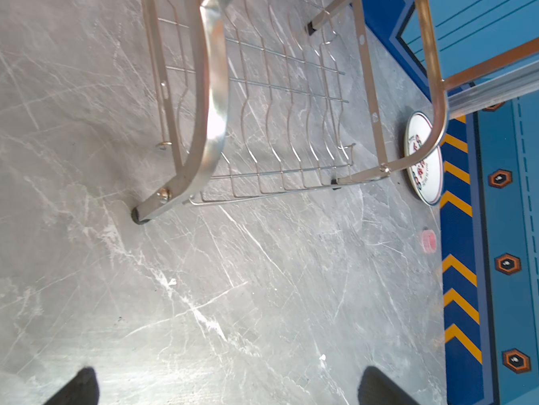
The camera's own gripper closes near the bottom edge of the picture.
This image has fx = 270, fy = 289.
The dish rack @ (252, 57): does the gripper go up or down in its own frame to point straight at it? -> Up
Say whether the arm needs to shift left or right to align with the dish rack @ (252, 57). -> Right
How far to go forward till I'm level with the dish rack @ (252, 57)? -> 33.9 centimetres
